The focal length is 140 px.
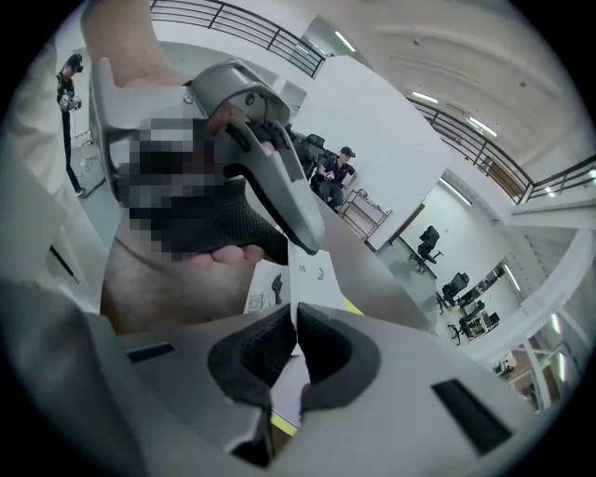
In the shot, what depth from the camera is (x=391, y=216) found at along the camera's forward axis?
2.07 m

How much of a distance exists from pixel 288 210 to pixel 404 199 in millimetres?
2545

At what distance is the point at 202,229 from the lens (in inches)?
3.87

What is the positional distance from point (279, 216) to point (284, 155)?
0.05 m

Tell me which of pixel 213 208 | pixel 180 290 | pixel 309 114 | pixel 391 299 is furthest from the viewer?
pixel 309 114

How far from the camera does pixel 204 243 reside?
100mm

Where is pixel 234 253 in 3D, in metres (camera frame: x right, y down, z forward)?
(-0.053, 0.016, 0.111)

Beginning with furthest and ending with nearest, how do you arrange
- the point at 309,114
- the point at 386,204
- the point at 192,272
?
the point at 309,114 → the point at 386,204 → the point at 192,272

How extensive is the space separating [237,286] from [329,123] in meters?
3.43

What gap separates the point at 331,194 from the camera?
2.31m

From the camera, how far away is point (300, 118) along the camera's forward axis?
2983mm

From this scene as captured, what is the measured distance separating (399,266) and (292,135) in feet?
12.00

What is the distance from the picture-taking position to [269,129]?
0.340 ft

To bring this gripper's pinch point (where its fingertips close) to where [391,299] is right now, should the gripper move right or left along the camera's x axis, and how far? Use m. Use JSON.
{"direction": "right", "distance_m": 0.307}

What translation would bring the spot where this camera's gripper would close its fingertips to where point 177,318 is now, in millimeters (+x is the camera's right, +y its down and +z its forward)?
(-159, 62, 35)

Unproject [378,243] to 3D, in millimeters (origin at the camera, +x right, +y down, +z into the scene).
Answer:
(1458, 150, 2303)

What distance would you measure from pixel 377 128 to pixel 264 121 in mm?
2895

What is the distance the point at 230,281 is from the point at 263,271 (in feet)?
0.20

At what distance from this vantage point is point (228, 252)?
109 millimetres

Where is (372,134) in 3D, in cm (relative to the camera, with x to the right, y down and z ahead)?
(131.7, -177.5, 198.0)

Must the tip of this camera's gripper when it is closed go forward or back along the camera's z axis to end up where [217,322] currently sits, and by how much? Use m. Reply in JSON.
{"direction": "back", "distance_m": 0.055}

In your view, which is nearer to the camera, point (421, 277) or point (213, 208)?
point (213, 208)

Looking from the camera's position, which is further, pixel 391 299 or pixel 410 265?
pixel 410 265

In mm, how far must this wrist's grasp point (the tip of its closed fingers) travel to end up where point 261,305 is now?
122

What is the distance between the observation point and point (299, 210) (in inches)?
4.13

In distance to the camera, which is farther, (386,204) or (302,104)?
(302,104)

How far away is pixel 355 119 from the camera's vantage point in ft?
6.90
